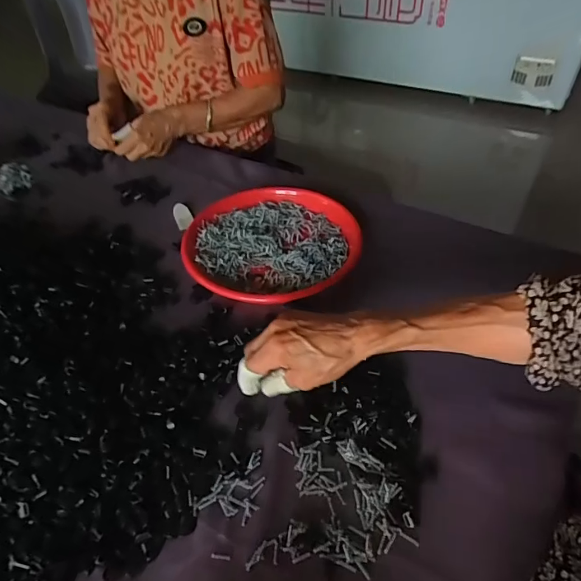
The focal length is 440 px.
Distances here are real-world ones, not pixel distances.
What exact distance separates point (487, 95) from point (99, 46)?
5.562 ft

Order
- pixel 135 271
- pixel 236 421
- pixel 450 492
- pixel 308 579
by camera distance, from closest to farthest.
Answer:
pixel 308 579, pixel 450 492, pixel 236 421, pixel 135 271

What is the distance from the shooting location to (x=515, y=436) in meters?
0.412

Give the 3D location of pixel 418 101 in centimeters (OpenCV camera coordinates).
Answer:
(65.0, -95.6, 221.3)

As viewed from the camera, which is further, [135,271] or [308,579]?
[135,271]

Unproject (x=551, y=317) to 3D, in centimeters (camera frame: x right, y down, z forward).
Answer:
(20.6, 2.1, 34.4)

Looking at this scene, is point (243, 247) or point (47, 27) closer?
point (243, 247)

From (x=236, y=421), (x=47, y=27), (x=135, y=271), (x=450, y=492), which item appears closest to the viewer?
(x=450, y=492)

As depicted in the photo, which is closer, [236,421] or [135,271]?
[236,421]

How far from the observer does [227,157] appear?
2.612ft

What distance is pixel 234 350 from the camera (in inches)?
18.99

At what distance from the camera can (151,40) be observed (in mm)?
766

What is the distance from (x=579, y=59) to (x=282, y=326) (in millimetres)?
2112

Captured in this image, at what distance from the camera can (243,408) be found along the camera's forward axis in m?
0.439

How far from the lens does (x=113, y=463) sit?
0.384 m

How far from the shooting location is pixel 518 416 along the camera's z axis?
425mm

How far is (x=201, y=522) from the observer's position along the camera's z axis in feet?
1.207

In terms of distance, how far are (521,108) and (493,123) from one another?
0.392 feet

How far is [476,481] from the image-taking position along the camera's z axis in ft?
1.265

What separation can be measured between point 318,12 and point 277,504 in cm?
221.6

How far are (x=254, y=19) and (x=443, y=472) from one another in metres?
0.727

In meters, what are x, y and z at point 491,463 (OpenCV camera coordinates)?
(0.182, 0.157, 0.396)

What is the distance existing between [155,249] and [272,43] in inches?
17.36
